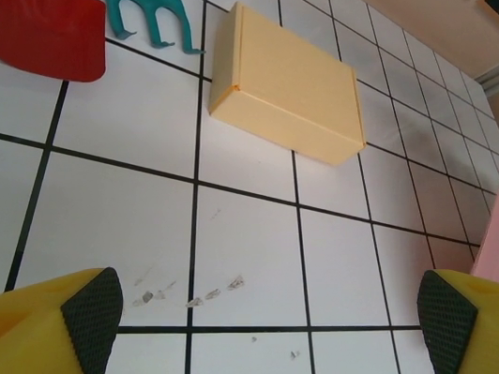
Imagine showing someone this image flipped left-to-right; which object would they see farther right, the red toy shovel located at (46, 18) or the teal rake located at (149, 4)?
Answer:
The red toy shovel
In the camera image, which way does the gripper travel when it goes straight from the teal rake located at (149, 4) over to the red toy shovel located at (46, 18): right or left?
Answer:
Left
